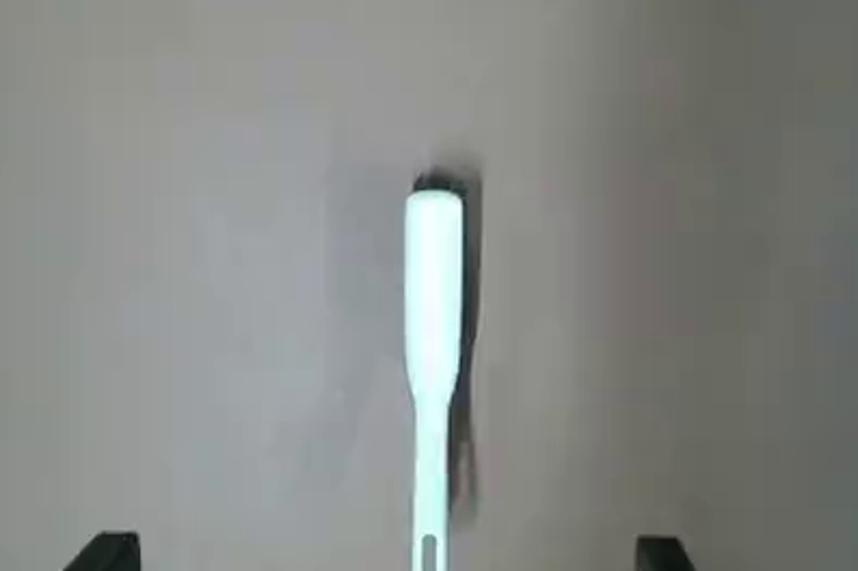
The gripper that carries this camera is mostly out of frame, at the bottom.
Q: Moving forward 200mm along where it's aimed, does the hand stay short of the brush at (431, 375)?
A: Yep.
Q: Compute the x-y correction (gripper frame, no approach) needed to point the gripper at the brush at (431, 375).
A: 4mm to the left / 70mm down.
